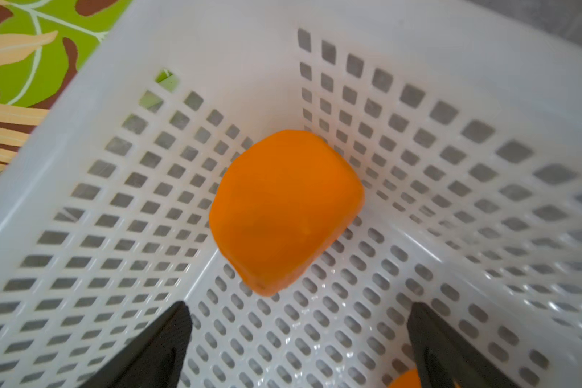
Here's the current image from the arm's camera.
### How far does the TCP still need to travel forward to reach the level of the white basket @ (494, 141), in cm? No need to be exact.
1 cm.

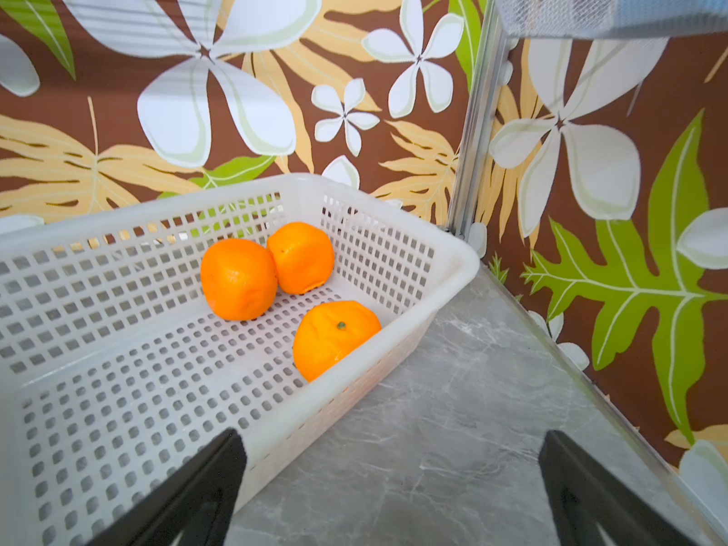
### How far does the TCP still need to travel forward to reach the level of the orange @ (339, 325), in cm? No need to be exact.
14 cm.

